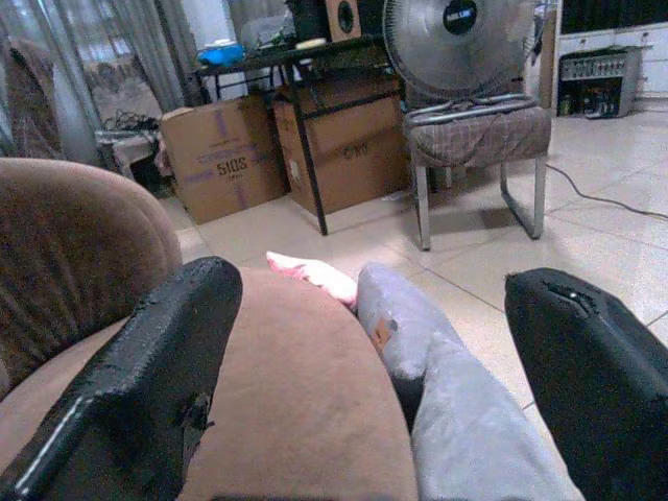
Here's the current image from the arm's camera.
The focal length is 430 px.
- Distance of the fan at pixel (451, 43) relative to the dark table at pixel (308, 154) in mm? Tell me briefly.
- 609mm
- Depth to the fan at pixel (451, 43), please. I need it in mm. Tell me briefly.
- About 1257mm.
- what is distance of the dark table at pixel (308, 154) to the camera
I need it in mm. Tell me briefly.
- Around 1583mm.
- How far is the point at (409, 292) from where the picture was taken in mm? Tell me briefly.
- Somewhere near 583mm.
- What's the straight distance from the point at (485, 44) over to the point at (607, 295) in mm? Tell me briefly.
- Somewhere around 1399mm.
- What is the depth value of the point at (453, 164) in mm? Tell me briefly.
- Depth: 1279mm.
